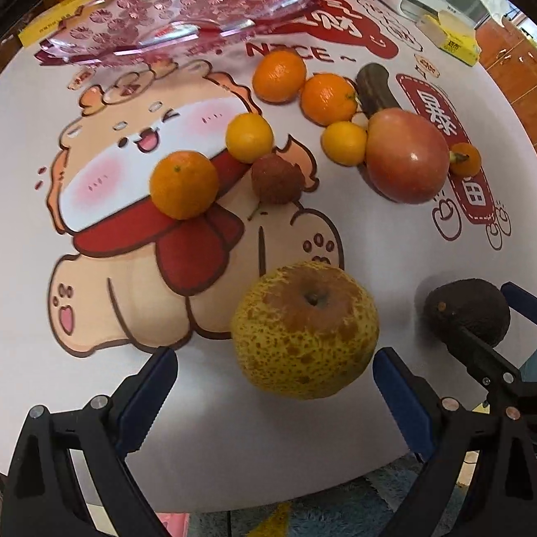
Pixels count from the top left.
Seen from the camera, does reaching the dark avocado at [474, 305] from its right put the hand between the pale fruit at [305, 327] and the dark avocado? No.
When the dark avocado is pulled away from the pale fruit at [305, 327], which side of the dark avocado goes last, left or right? Left.
